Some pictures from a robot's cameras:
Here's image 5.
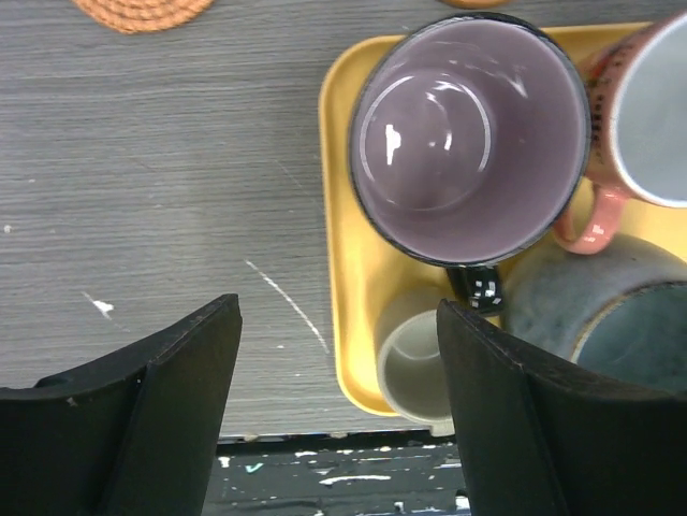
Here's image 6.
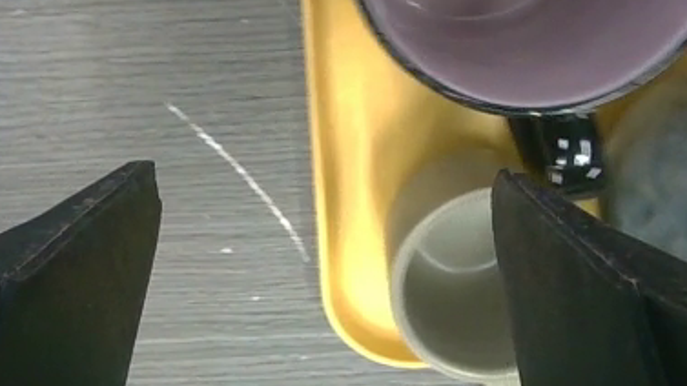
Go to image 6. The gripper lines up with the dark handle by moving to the right.
